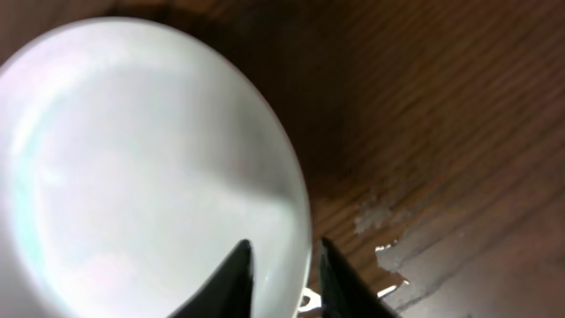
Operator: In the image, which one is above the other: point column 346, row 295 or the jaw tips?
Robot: the jaw tips
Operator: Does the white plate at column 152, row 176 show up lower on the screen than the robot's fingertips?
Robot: no
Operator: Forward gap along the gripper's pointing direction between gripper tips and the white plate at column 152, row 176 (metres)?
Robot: 0.051
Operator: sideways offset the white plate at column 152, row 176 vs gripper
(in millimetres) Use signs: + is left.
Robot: 63
